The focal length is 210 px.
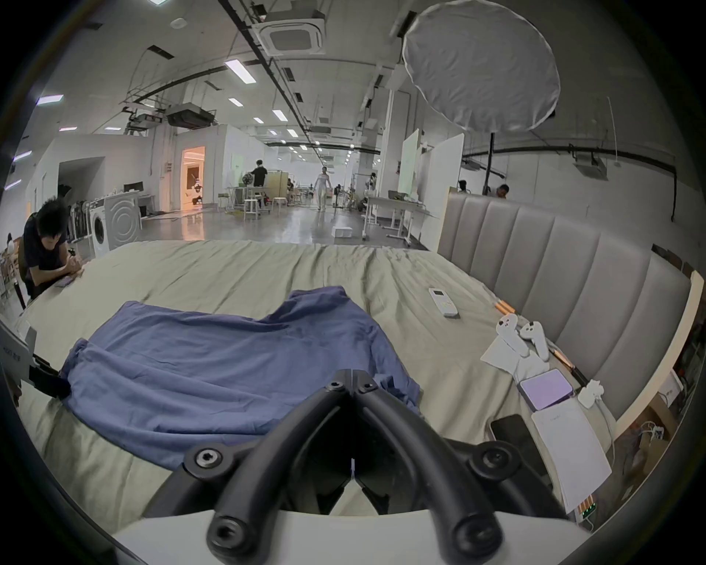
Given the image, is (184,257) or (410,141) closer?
(184,257)

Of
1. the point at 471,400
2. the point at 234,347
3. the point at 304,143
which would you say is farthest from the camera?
the point at 304,143

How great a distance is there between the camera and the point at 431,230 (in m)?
2.982

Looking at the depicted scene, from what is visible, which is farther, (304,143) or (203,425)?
(304,143)

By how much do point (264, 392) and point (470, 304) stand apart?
1.915ft

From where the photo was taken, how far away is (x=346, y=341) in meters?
0.372

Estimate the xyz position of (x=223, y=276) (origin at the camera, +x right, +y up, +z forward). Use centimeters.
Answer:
(-39.8, 2.0, 56.1)

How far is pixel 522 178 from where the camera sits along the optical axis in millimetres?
5494

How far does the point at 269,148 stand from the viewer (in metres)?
6.069

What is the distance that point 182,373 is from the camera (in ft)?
0.788

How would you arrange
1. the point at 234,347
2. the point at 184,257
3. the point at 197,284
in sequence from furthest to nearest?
1. the point at 184,257
2. the point at 197,284
3. the point at 234,347

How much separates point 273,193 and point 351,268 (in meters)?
6.584

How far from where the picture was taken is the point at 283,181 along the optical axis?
6.011m

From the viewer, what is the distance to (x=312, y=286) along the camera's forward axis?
0.572m

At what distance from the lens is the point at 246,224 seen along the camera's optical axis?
3802 millimetres

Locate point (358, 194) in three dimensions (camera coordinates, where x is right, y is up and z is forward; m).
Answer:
(0.178, 2.966, 6.583)

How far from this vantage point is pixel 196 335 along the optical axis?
1.053 ft

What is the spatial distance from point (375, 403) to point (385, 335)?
319mm

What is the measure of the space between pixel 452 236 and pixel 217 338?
1.003 meters

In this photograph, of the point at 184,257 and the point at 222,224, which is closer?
the point at 184,257

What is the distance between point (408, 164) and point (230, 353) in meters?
4.338

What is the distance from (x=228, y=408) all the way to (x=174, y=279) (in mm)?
504

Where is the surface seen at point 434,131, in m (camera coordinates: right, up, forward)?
(2.639, 4.936, 5.302)
